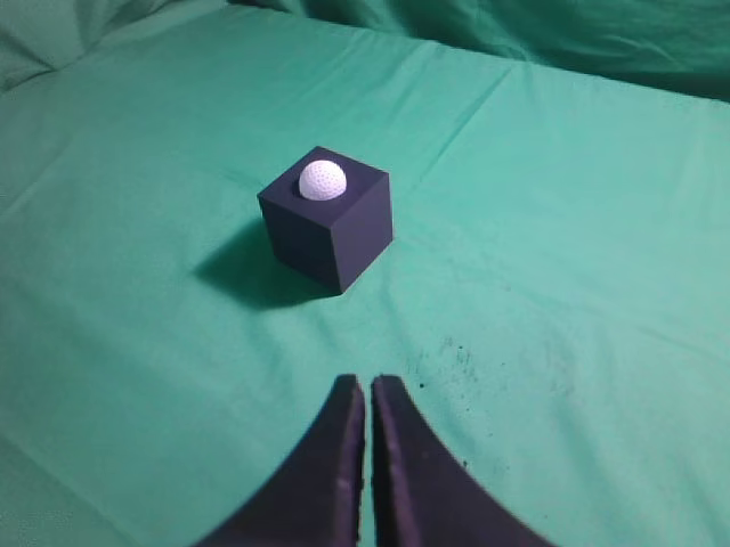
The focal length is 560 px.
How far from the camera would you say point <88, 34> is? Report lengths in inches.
34.9in
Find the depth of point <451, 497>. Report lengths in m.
0.073m
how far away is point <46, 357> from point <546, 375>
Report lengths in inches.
16.4in
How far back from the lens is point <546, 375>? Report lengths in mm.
425mm
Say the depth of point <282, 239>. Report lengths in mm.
496mm
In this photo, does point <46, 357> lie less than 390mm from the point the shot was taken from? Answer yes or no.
No
